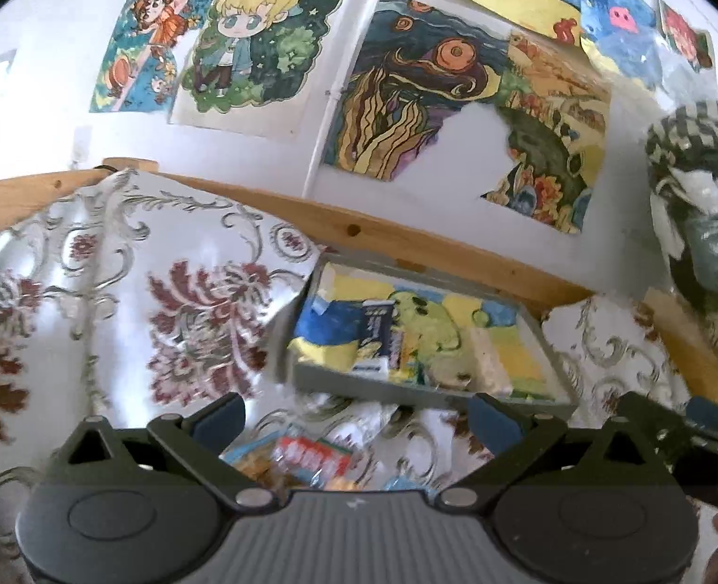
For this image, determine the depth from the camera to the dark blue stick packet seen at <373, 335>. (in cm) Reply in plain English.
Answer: The dark blue stick packet seen at <373, 335> sits 41.5 centimetres from the camera.
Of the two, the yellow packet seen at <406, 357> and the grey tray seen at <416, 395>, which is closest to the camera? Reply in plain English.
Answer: Between the yellow packet seen at <406, 357> and the grey tray seen at <416, 395>, the one that comes first in depth is the grey tray.
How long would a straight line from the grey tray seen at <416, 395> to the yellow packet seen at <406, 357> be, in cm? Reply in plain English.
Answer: A straight line from the grey tray seen at <416, 395> to the yellow packet seen at <406, 357> would be 6.4 centimetres long.
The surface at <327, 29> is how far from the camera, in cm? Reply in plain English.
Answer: The camera is separated from the surface at <327, 29> by 49.9 centimetres.
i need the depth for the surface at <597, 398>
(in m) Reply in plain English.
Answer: The range from the camera to the surface at <597, 398> is 0.385 metres.
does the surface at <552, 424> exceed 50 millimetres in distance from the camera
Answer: yes
